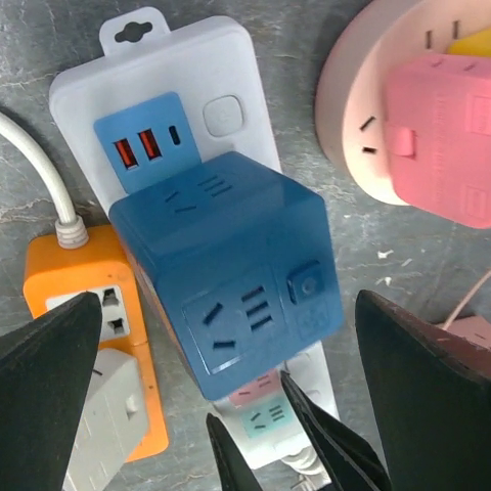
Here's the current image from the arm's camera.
Cutting the photo along a vertical line between the blue cube plug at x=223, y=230 and the orange socket block at x=90, y=268, which half, right or left, would the blue cube plug end up in? right
With a horizontal ruler's zero at the left edge of the photo, which has the smaller reading, the orange socket block at x=90, y=268 or the white power strip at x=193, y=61? the orange socket block
Using the usual image convention with the origin at the top-left corner, which has a greater row index: the orange socket block at x=90, y=268 or the white power strip? the orange socket block
Taking the top-left corner as the origin, which would have the maximum y pixel coordinate, the orange socket block at x=90, y=268 or the white power strip? the orange socket block
Would the orange socket block at x=90, y=268 lead if the blue cube plug and the orange socket block at x=90, y=268 got reeled in toward the camera together? no
